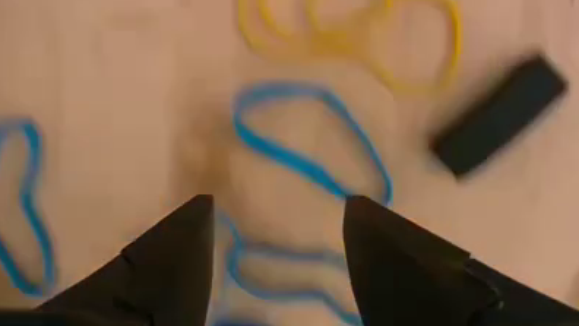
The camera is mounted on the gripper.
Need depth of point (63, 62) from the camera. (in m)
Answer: About 0.185 meters from the camera.
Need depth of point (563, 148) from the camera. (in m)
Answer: About 0.215 meters from the camera.
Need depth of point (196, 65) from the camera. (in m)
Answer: About 0.191 meters from the camera.
